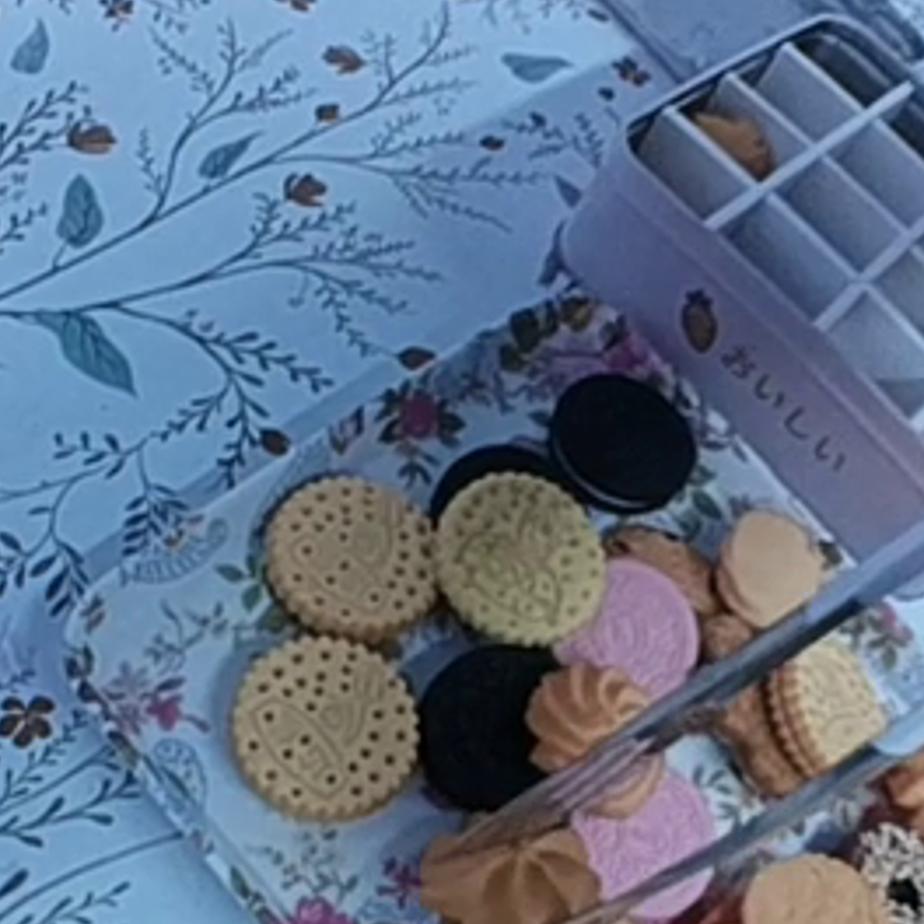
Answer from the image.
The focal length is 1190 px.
Input: For a 90 millimetres opening, is the tan cookie @ x=327, y=708 narrow enough? Yes or no?
Output: yes
Input: How far do you reckon the tan cookie @ x=327, y=708 is from the floral tray @ x=176, y=610? No need to be exact. Tell me briefly.
Output: I'd say 48 millimetres.
Input: What's the camera's distance to the tan cookie @ x=327, y=708? No need to be exact. Tell me briefly.
Output: Depth: 295 millimetres.
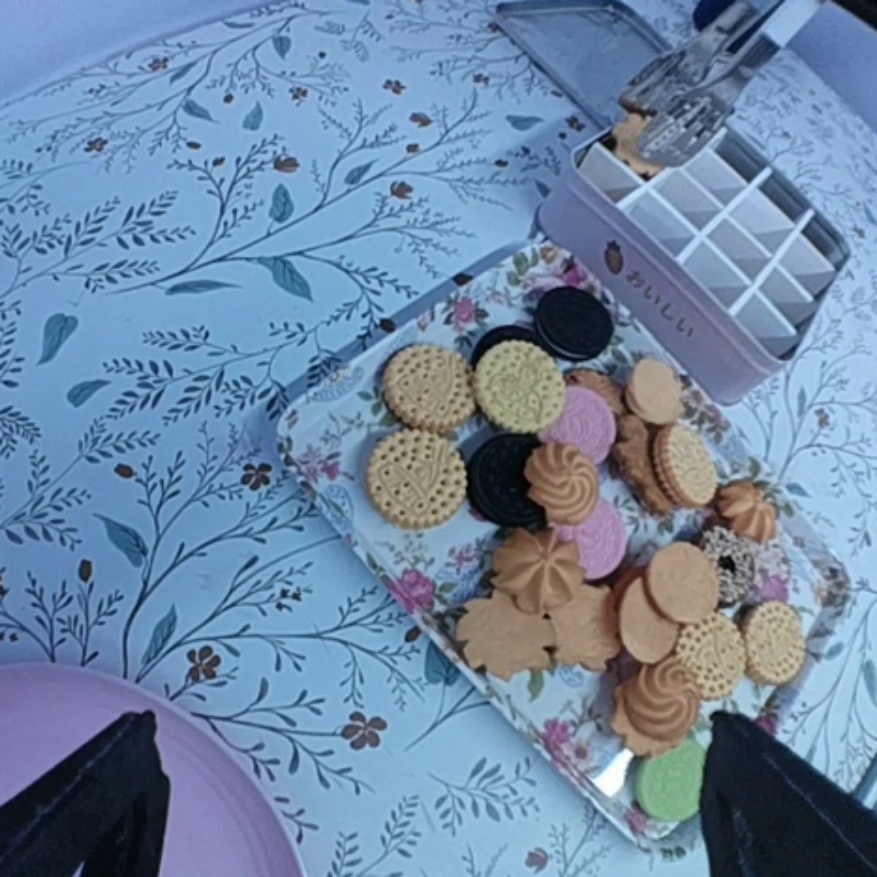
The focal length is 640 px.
Input: How far do you reckon the floral tray @ x=329, y=430 is from the tan cookie @ x=417, y=468? No need to be exact. Tell me briefly.
Output: I'd say 47 millimetres.
Input: What's the camera's distance to the tan cookie @ x=417, y=468? No need to be exact. Tell me briefly.
Output: Depth: 296 millimetres.
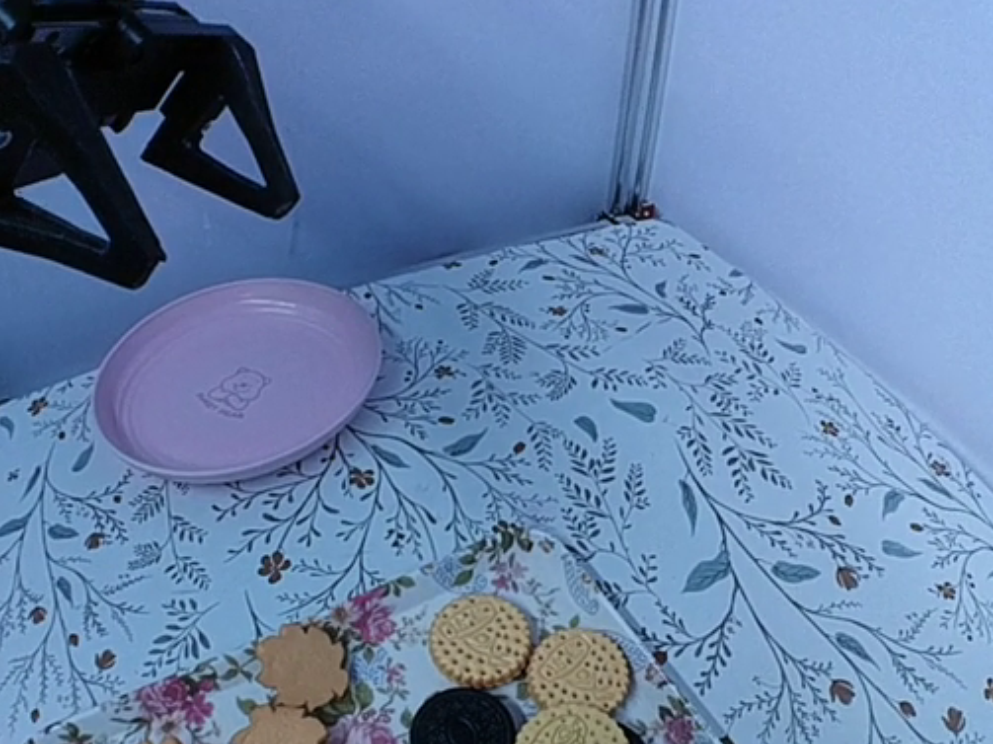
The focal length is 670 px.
Input: How far do you reckon the floral tray @ x=520, y=565 is from the brown cookie @ x=283, y=743? No need to be exact. Tell me briefly.
Output: I'd say 150 millimetres.
Input: What's the camera's distance to the pink plate @ x=243, y=373? No need to be exact. Tell me briefly.
Output: Depth: 443 millimetres.
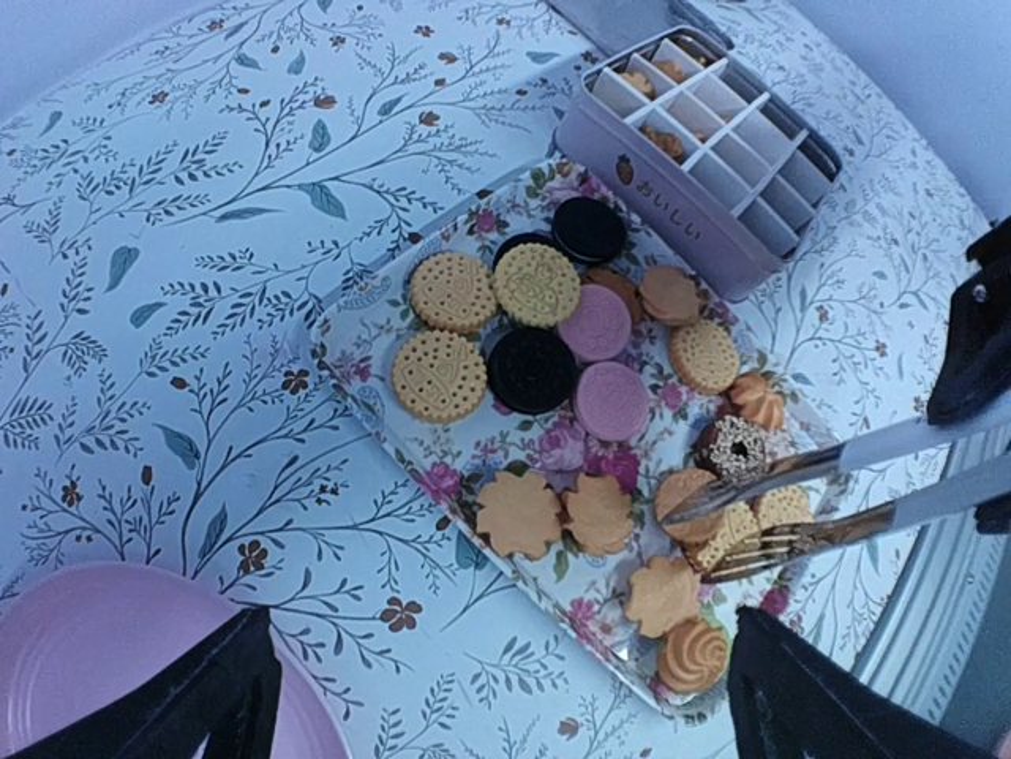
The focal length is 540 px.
Input: How far do you reckon the brown cookie @ x=517, y=517 is from the pink plate @ x=97, y=628? No need to be exact. Tell me briefly.
Output: I'd say 214 millimetres.
Input: What's the camera's distance to the pink plate @ x=97, y=628? No need to be exact. Tell me briefly.
Output: Depth: 185 millimetres.
